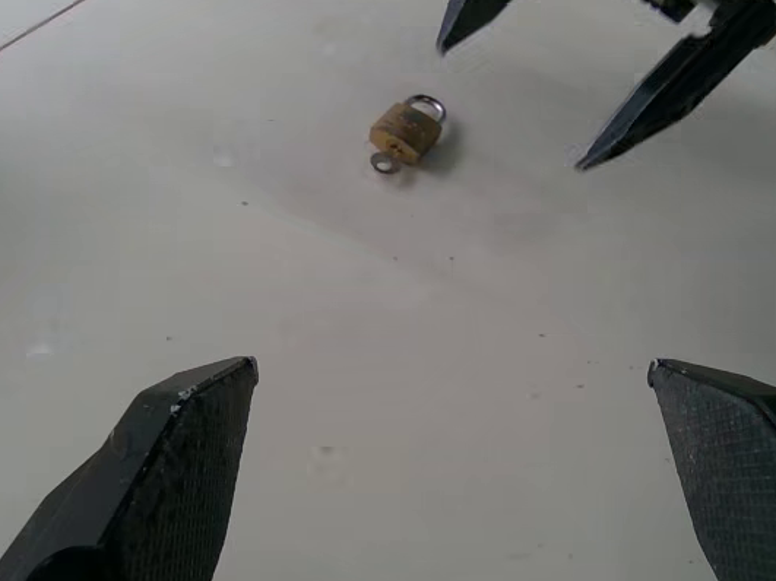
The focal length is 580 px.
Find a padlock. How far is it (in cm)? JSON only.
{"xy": [405, 129], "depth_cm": 22.9}
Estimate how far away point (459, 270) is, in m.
0.203
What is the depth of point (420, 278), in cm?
19.8
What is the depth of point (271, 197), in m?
0.205
